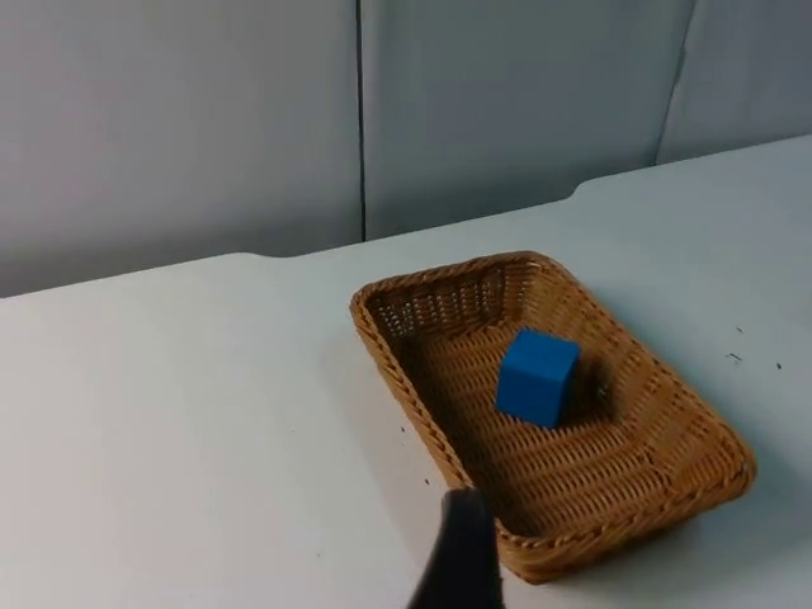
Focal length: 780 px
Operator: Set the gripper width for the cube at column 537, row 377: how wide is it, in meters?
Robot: roughly 0.054 meters
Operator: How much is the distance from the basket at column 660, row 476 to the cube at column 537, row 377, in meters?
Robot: roughly 0.113 meters
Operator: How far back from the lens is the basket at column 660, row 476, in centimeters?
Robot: roughly 57.0 centimeters
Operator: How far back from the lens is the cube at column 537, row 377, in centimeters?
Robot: roughly 58.2 centimeters
